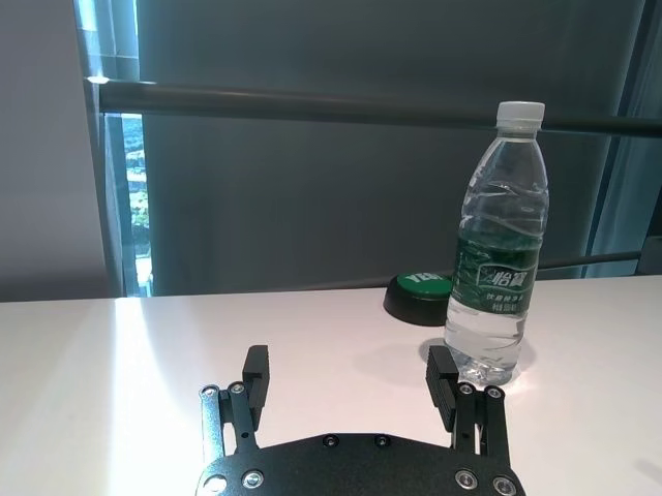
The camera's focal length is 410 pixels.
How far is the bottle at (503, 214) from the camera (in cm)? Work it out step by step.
Actual size ≈ 21.6 cm
Endpoints: (481, 383), (519, 103)
Apparent size = √((519 − 481)² + (383 − 103)²) = 283 px
Depth = focal length × actual size / apparent size = 410 × 21.6 / 283 = 31.3 cm
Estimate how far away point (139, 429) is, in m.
0.271
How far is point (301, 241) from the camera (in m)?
0.990
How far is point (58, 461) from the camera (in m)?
0.243
